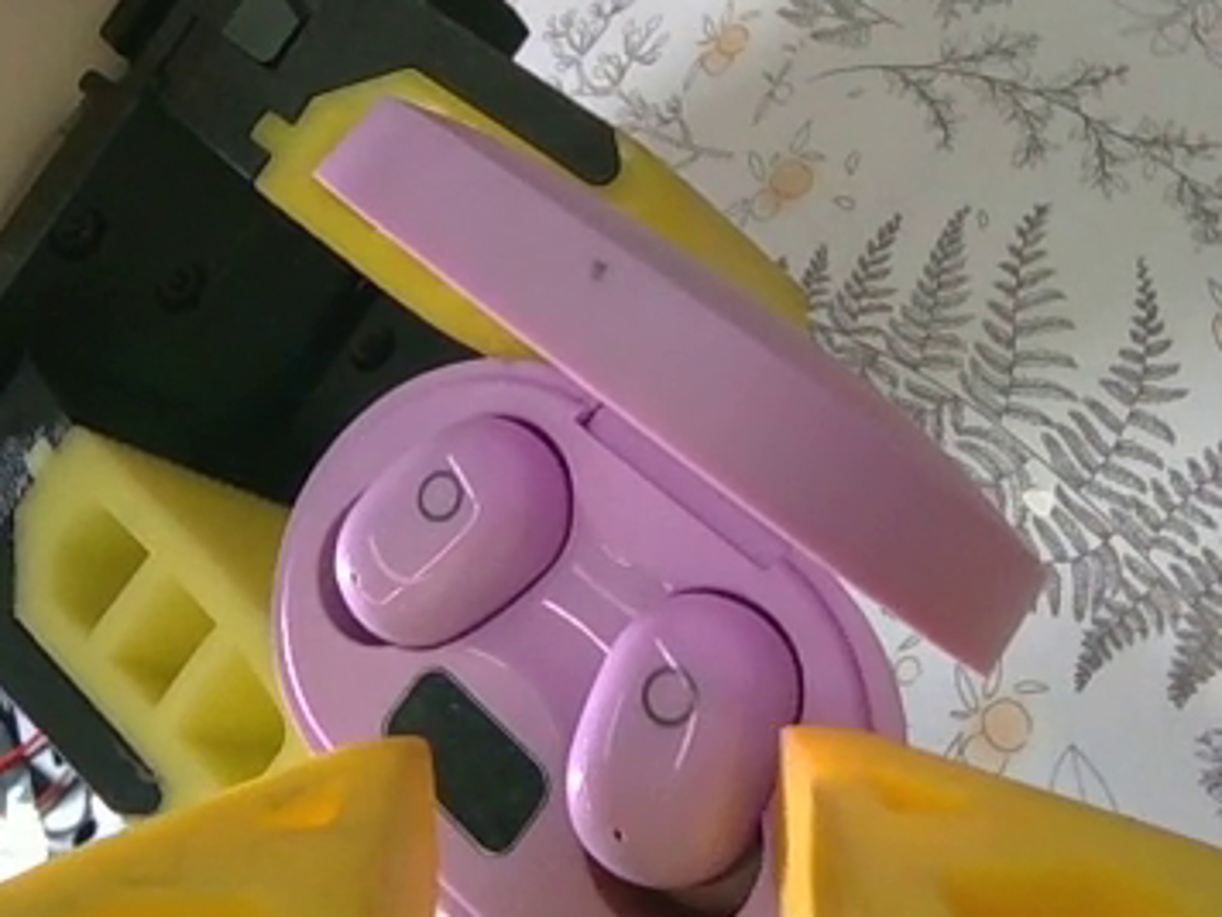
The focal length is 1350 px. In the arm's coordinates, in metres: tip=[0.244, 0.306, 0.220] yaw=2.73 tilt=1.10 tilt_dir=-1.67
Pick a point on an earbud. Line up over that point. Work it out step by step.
Earbud: at (458, 527)
Going straight down, the gripper lands at: (638, 807)
Error right in the picture ≈ -0.012 m
Error up in the picture ≈ 0.022 m
Picture right, in the arm's axes = (cos(yaw), sin(yaw)) = (cos(2.73), sin(2.73)) = (-0.916, 0.400)
Picture up, in the arm's axes = (-sin(yaw), cos(yaw)) = (-0.400, -0.916)
Move = error right × picture right + error up × picture up = -0.012 × (-0.916, 0.400) + 0.022 × (-0.400, -0.916) = (0.002, -0.025) m
Target = tip + move = (0.244, 0.306) + (0.002, -0.025) = (0.246, 0.281) m
Distance to move = √(0.002² + (-0.025)²) = 0.025 m
Lined up already (within 0.02 m)? 0.025 ≥ 0.02, so no
